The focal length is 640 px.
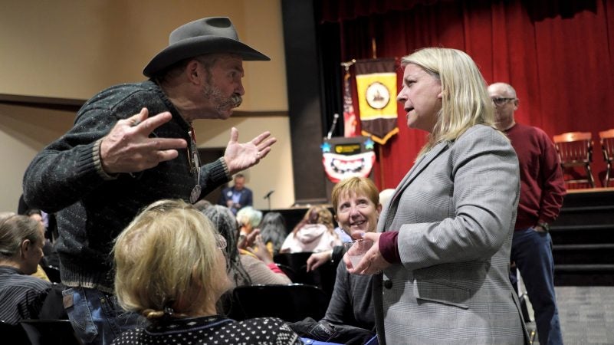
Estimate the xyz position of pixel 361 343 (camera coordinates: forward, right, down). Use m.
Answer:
(2.33, 0.20, 0.63)

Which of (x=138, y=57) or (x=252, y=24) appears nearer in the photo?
(x=138, y=57)

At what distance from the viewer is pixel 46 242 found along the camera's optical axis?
585cm

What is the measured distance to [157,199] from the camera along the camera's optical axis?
1.79m

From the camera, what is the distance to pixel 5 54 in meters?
8.01

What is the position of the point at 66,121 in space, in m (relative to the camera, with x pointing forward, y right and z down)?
(9.74, -3.67, -0.78)

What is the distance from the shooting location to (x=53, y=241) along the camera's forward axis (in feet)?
27.8

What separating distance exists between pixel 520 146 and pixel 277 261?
6.59ft

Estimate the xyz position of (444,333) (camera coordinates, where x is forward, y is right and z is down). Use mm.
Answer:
(1732, 375, 436)

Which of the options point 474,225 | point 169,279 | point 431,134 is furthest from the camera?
point 431,134

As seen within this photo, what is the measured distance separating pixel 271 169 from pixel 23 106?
4428 mm

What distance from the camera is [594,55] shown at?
10.8m

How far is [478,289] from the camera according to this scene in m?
1.75

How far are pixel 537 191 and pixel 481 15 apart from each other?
8.41 m

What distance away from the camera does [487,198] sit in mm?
1688

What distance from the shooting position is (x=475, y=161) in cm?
175

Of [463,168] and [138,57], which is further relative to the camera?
[138,57]

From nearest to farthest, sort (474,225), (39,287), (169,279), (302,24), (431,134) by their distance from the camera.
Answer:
(169,279) → (474,225) → (431,134) → (39,287) → (302,24)

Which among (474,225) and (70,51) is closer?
(474,225)

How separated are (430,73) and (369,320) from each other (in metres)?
1.09

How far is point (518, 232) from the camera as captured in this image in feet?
12.3

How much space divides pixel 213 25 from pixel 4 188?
751cm

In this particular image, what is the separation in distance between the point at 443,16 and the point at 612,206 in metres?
5.25
